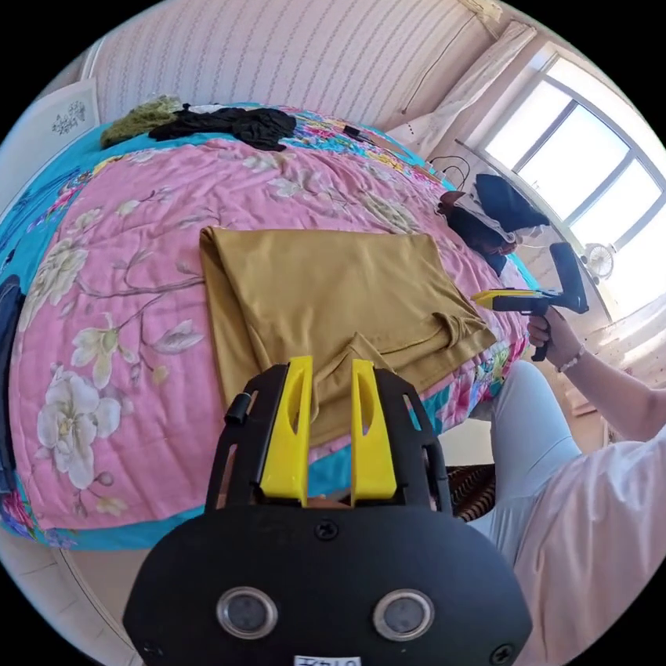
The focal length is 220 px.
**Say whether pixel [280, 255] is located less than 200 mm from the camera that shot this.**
no

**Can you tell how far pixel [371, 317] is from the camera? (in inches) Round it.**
14

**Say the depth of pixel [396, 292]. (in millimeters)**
402

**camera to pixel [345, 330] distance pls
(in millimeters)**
320

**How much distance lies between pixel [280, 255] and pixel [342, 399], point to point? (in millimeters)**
241

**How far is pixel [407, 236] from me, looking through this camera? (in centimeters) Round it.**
52

